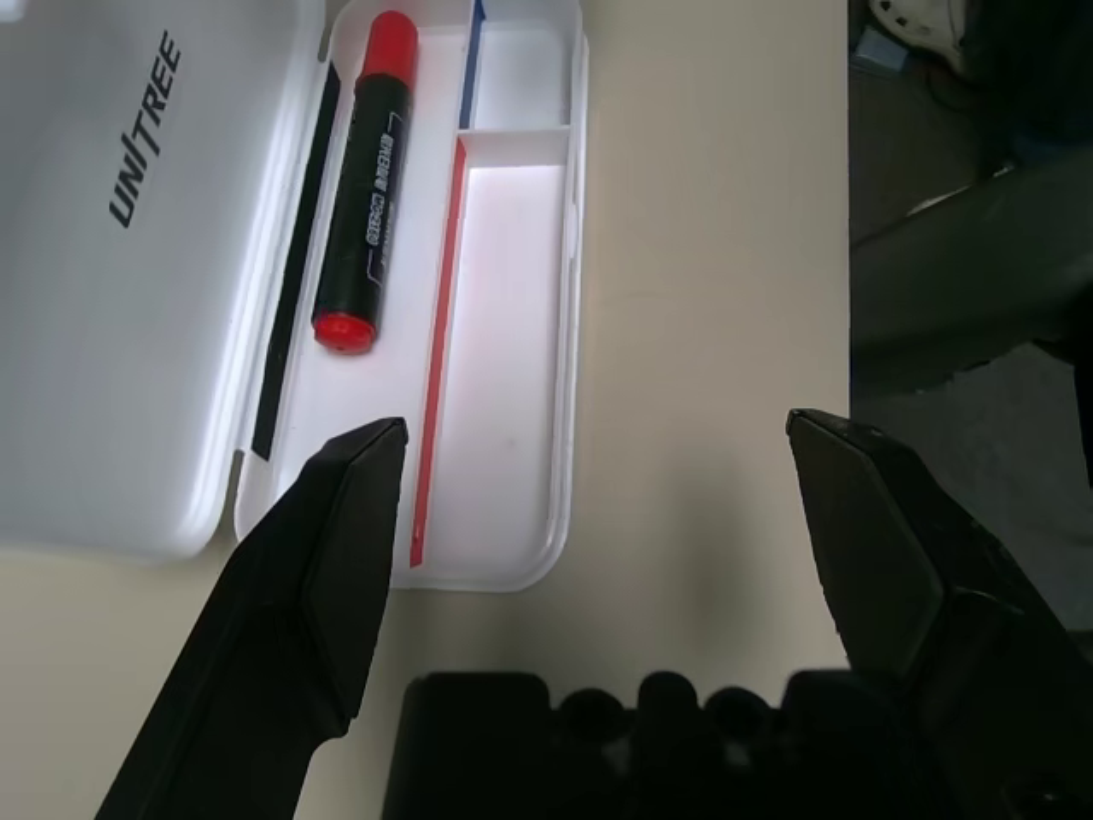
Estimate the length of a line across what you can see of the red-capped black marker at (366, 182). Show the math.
Actual span ~ 1.7 cm
Edge pixels: (340, 178), (397, 187)
Apparent span = sqrt((397 - 340)**2 + (187 - 178)**2) = 58 px
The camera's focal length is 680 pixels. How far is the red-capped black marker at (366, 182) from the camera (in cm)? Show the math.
Distance from the camera = focal length * actual span / apparent span = 680 * 1.7 / 58 = 19.9 cm
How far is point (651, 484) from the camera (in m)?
0.177
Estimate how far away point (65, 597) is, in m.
0.180
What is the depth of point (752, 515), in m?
0.171
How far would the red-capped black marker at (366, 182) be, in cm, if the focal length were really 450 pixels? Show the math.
Distance from the camera = focal length * actual span / apparent span = 450 * 1.7 / 58 = 13.2 cm
